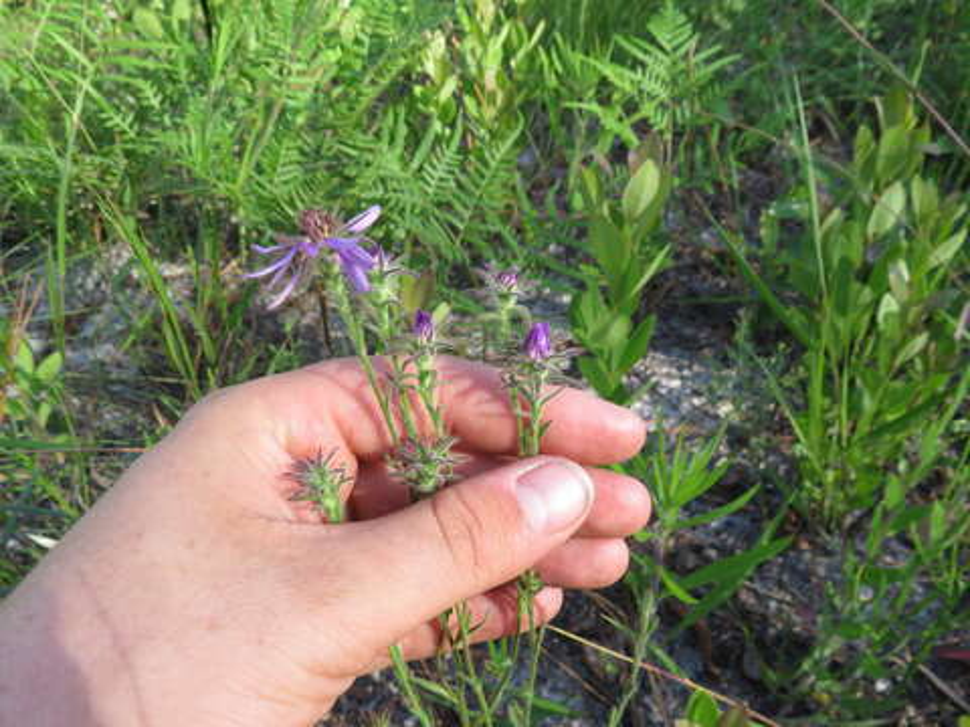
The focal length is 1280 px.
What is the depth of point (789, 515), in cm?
45.4
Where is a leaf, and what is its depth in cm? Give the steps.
Position in the image: (718, 511)
Endpoints: (673, 528), (756, 493)
Apparent span = sqrt((756 - 673)^2 + (528 - 493)^2) = 90 px
True span: about 2.8 cm
Distance from the camera = focal length * true span / apparent span = 1280 * 2.8 / 90 = 39.8 cm
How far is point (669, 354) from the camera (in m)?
0.52
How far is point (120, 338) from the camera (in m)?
0.53
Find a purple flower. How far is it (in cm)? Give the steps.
Position in the image: (310, 249)
Endpoints: (247, 277), (378, 215)
Apparent span = sqrt((378 - 247)^2 + (277 - 215)^2) = 145 px
True span: about 3.9 cm
Distance from the camera = focal length * true span / apparent span = 1280 * 3.9 / 145 = 34.4 cm
